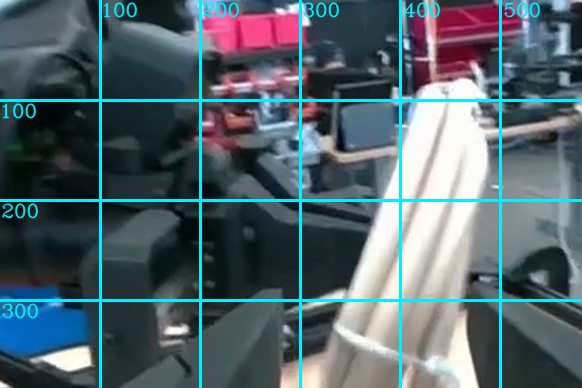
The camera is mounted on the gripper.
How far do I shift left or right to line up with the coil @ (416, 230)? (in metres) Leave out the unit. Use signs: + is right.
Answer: 0.009
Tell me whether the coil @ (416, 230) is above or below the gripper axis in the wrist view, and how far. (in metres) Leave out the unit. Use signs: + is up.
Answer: 0.014
